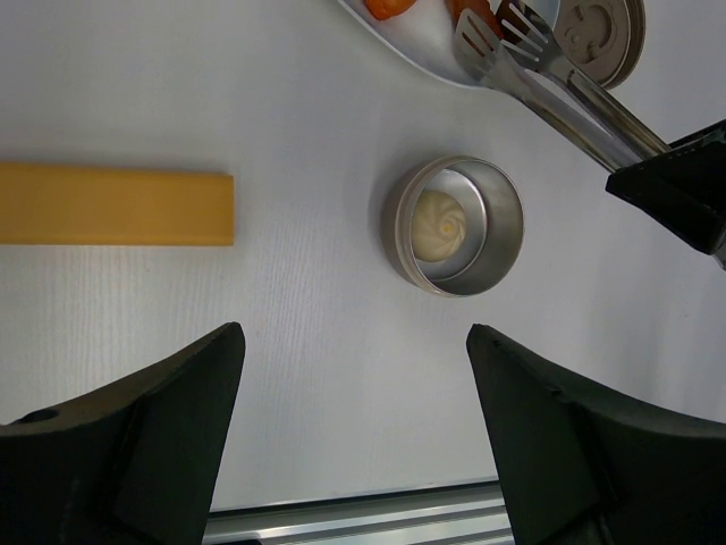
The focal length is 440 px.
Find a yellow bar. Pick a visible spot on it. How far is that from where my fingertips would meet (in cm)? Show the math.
Where the fingertips would meet: at (359, 334), depth: about 14.9 cm
Yellow bar: at (51, 203), depth: about 27.2 cm
Ahead = object depth - fingertip depth = 27.2 - 14.9 = 12.3 cm
Right of the fingertips: about -19.3 cm
Down from the fingertips: about -6.5 cm
Straight-line distance = sqrt(ahead^2 + right^2 + down^2) = sqrt(12.3^2 + (-19.3)^2 + (-6.5)^2) = 23.8 cm
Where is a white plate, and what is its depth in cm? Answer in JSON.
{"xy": [420, 34], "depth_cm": 35.6}
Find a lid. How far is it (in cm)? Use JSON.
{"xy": [598, 33], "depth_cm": 42.7}
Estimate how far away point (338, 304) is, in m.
0.378
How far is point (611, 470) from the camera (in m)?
0.066
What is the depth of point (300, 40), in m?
0.334
